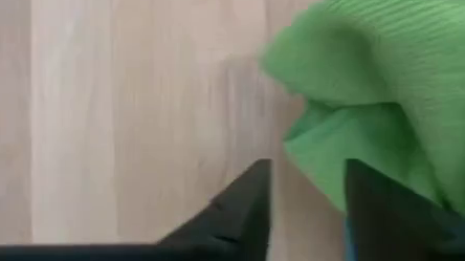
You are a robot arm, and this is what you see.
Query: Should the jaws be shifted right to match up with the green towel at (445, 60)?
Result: Yep
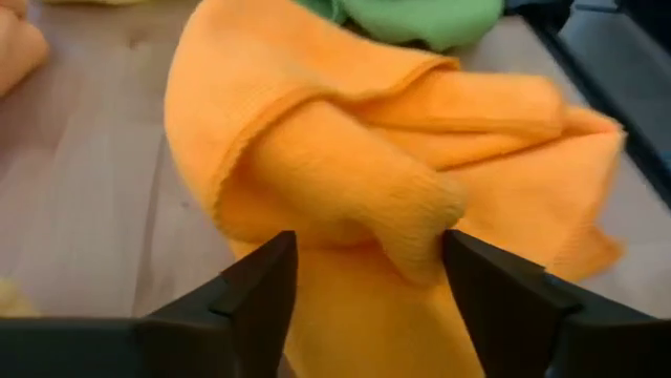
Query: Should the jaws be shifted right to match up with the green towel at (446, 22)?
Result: Yep
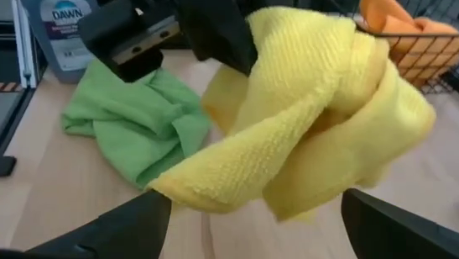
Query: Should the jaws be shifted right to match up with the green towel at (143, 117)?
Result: Nope
